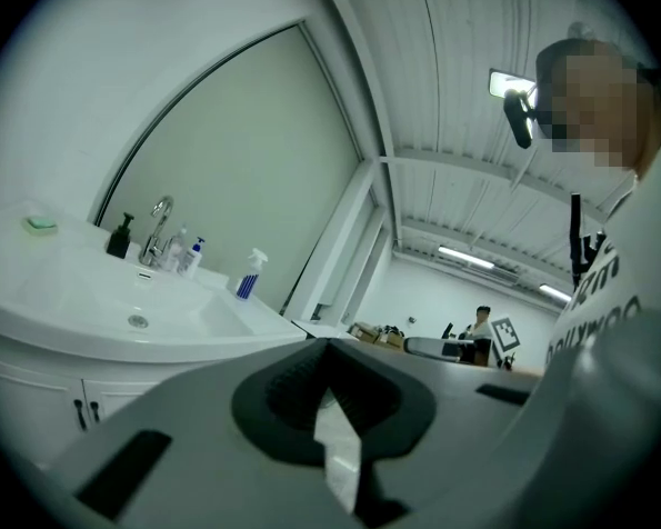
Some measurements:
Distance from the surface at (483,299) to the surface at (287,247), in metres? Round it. About 4.95 metres.
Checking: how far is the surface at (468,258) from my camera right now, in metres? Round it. About 2.91 metres.
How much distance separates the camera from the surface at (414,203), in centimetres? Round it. About 274 centimetres.
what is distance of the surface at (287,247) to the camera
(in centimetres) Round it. About 140 centimetres.
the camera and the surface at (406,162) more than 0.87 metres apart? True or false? True.
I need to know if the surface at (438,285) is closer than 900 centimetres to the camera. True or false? True.
